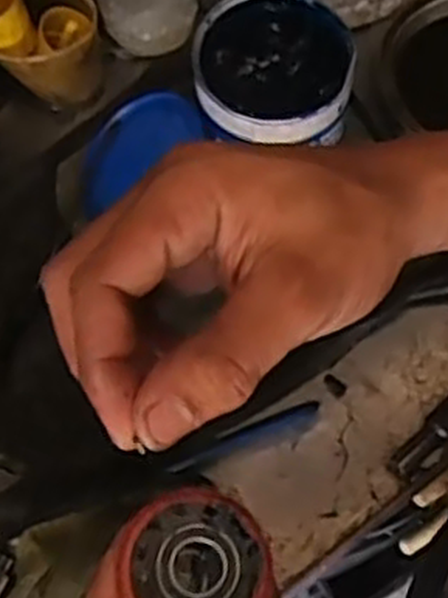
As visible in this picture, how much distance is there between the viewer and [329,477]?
1.775ft

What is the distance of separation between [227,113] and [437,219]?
26.8 centimetres

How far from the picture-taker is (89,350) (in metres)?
0.27

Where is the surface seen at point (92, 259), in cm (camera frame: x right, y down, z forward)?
(-3.9, -1.2, 27.0)

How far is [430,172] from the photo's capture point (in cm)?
30.3

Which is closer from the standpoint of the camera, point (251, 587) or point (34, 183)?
point (251, 587)

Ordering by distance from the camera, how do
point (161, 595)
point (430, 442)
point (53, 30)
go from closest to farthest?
1. point (161, 595)
2. point (430, 442)
3. point (53, 30)

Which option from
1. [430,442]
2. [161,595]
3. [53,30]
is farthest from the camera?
[53,30]

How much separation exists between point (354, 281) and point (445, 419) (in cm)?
27.7

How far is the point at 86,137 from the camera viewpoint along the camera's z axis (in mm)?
630

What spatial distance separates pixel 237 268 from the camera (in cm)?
28.1

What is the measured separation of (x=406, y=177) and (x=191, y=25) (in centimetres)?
40.0

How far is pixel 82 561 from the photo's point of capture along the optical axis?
494mm

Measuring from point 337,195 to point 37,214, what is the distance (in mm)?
375

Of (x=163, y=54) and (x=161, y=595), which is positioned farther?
(x=163, y=54)

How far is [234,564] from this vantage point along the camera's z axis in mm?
281

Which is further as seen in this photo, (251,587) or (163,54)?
(163,54)

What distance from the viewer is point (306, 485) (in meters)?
0.54

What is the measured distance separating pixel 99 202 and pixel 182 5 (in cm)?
15.7

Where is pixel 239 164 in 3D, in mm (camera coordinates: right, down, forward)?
(5, -41, 273)

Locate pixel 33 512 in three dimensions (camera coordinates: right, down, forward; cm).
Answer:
(-11.0, 12.3, 52.9)

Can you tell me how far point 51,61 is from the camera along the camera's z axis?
57.9cm

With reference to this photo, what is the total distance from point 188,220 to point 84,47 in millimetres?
354
